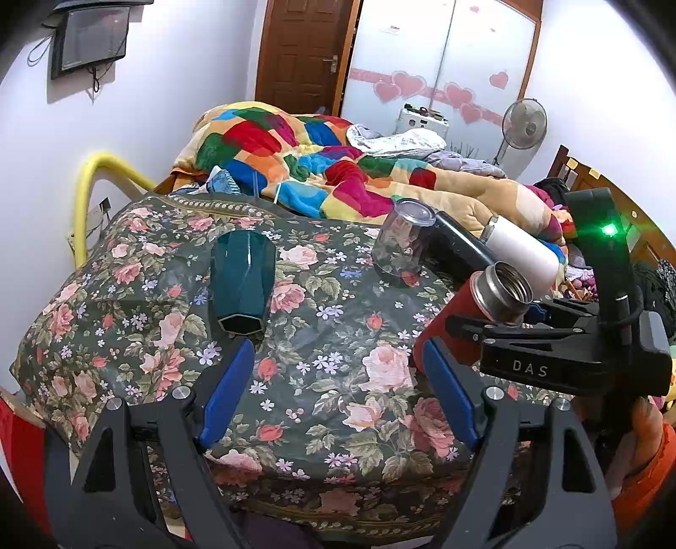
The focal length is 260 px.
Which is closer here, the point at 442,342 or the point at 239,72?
the point at 442,342

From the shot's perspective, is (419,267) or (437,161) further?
(437,161)

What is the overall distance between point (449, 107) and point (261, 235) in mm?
2197

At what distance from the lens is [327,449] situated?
183 mm

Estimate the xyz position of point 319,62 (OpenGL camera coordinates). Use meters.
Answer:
(-0.194, 2.095, -1.968)

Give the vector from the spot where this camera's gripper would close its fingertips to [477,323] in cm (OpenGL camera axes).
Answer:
(9.7, -0.1, -3.0)

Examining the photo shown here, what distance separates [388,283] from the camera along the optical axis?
0.32 meters

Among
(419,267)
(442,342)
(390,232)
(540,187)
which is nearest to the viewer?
(442,342)

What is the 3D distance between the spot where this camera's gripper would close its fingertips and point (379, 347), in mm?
141

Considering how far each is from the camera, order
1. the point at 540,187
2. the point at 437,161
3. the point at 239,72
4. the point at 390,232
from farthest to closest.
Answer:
the point at 239,72 > the point at 540,187 > the point at 437,161 > the point at 390,232

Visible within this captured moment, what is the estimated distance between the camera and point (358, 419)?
20.4cm

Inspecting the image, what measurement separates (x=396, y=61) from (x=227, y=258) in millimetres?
2152

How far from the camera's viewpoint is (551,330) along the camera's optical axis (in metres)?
0.11

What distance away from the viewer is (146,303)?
0.889 feet

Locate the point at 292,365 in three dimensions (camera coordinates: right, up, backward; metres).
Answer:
(-0.044, -0.089, -0.234)

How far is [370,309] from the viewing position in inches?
11.49

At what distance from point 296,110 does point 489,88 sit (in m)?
1.93

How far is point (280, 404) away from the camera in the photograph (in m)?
0.20

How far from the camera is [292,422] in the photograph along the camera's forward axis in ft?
0.64

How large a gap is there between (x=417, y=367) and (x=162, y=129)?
1761mm

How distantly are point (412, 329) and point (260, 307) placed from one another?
166 mm

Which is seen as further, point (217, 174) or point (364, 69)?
point (364, 69)

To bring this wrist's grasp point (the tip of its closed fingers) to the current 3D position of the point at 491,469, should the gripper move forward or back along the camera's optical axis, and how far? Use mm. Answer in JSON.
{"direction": "back", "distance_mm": 88}

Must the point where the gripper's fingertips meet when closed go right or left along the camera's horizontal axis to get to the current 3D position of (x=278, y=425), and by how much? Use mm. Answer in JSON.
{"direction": "left", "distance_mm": 51}

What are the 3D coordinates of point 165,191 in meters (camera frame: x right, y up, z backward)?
(-0.524, 0.245, -0.632)

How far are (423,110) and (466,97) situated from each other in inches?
19.58

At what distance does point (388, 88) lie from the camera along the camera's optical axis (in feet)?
5.49
